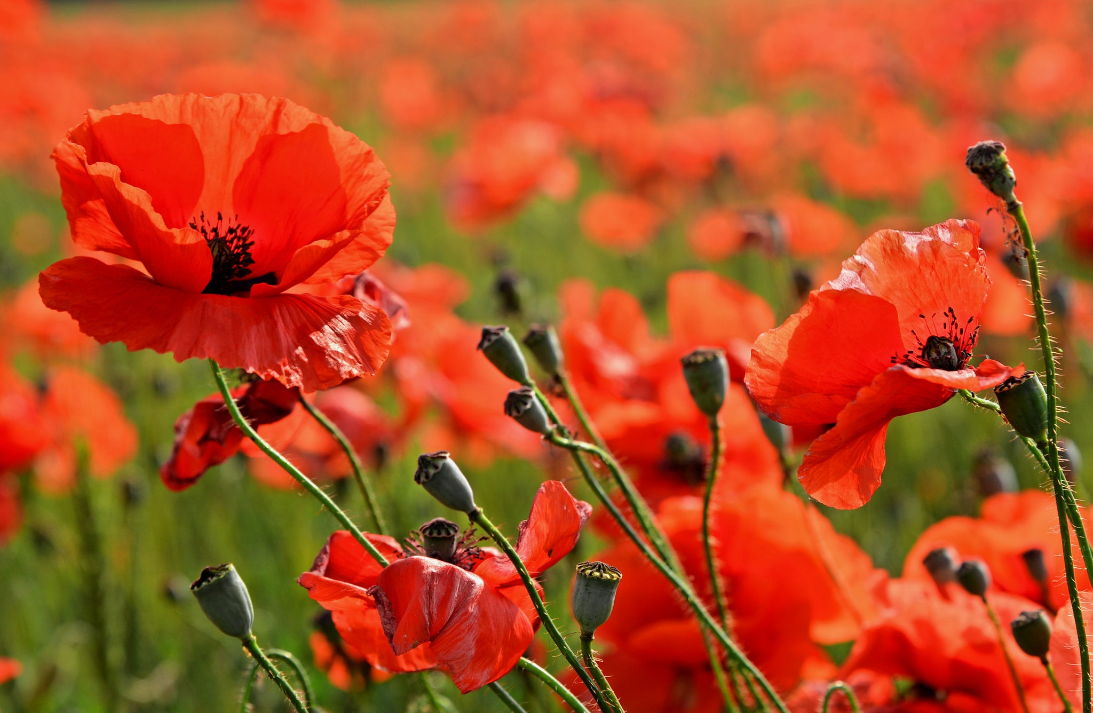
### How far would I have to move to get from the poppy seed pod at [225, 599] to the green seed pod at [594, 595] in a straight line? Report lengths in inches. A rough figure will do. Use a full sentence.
A string stretched from the poppy seed pod at [225, 599] to the green seed pod at [594, 595] would measure 3 inches.

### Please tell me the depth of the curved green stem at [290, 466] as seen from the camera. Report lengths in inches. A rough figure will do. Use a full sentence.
In this image, the depth of the curved green stem at [290, 466] is roughly 13 inches.

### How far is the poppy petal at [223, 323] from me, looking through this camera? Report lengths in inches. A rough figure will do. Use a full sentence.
The distance between the lens and the poppy petal at [223, 323] is 13 inches.

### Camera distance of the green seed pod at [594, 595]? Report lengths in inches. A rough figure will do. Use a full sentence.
In this image, the depth of the green seed pod at [594, 595] is roughly 13 inches.

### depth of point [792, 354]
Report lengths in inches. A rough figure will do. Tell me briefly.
Along the camera's viewing axis, point [792, 354] is 13 inches out.

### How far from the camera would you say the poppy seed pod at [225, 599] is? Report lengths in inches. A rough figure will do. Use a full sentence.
The range from the camera to the poppy seed pod at [225, 599] is 13 inches.

